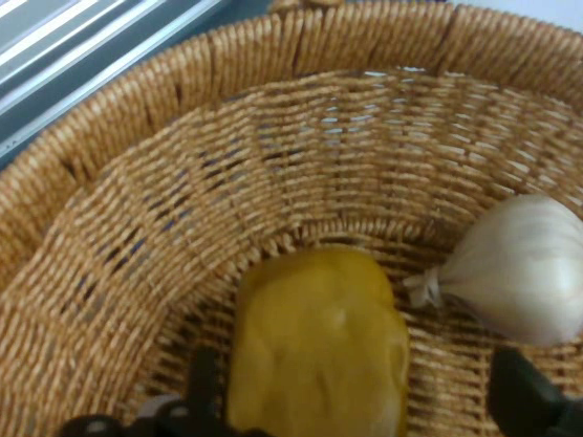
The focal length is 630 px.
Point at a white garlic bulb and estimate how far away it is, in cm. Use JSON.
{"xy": [520, 268], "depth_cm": 19.4}
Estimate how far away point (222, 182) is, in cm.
22.9
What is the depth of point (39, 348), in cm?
19.6
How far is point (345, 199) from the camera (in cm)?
24.2
